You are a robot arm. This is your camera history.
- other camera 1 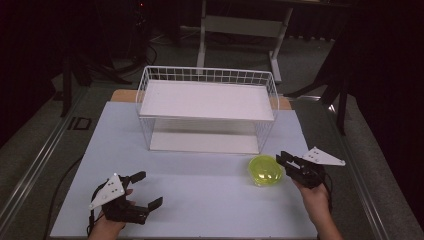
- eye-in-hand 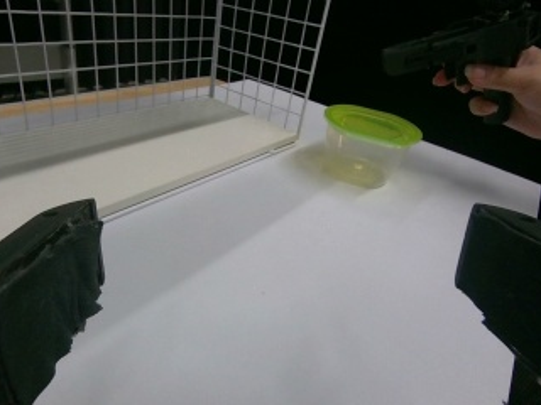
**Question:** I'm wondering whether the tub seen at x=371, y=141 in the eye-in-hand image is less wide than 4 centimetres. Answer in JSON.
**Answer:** {"value": false}

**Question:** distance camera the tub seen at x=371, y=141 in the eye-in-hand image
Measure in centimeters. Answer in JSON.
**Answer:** {"value_cm": 36.2}

